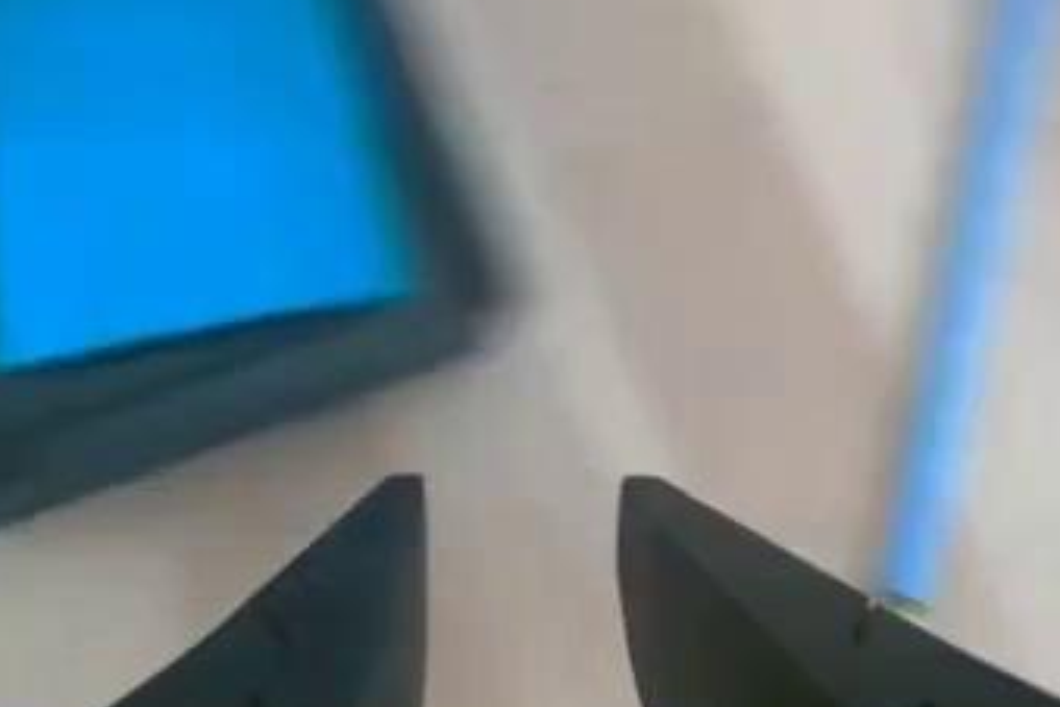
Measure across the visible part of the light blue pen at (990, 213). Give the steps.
Real size ~ 1.6 cm
Edge pixels: (941, 204), (1018, 219)
Size in pixels = sqrt((1018 - 941)**2 + (219 - 204)**2) = 78 px
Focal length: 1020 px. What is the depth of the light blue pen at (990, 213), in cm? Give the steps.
Depth = focal length * real size / size in pixels = 1020 * 1.6 / 78 = 20.9 cm
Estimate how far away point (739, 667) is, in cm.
7.5
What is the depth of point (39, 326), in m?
0.182
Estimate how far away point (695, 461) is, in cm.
19.1
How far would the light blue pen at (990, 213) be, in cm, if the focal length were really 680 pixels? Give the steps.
Depth = focal length * real size / size in pixels = 680 * 1.6 / 78 = 13.9 cm
